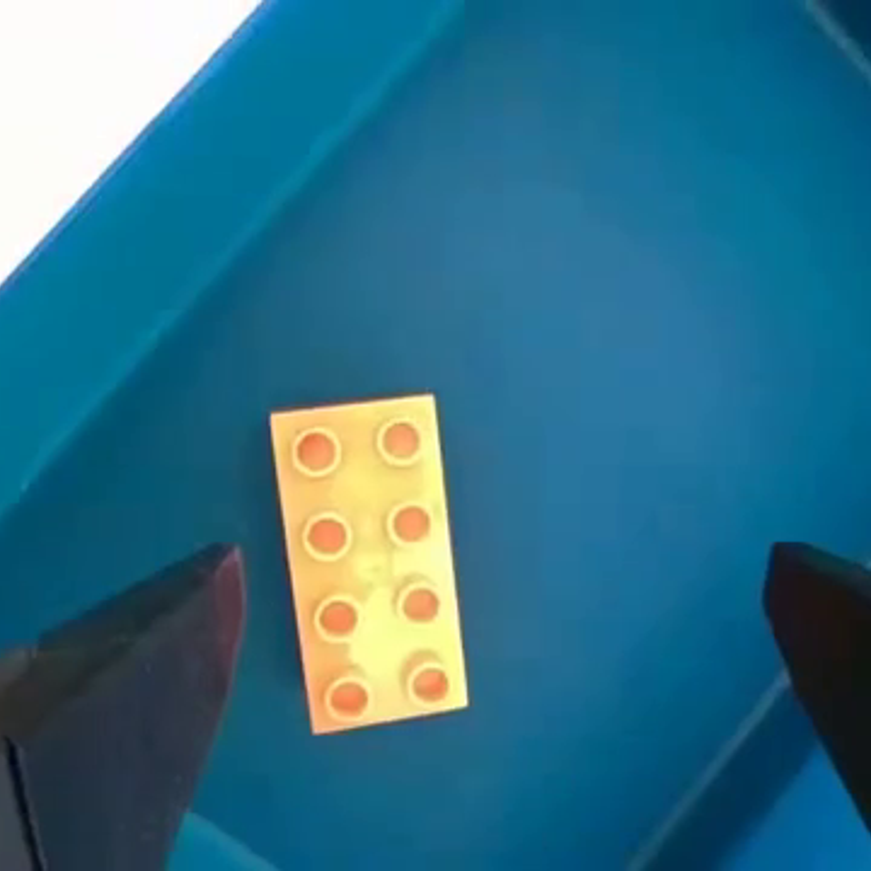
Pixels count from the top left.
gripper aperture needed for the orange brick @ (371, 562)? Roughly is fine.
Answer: A gripper closing on the orange brick @ (371, 562) needs an opening of about 3 cm.
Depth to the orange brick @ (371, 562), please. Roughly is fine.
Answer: Measured from the camera, the orange brick @ (371, 562) is 15 cm away.
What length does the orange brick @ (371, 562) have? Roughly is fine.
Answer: The longest visible dimension of the orange brick @ (371, 562) is 6 cm.
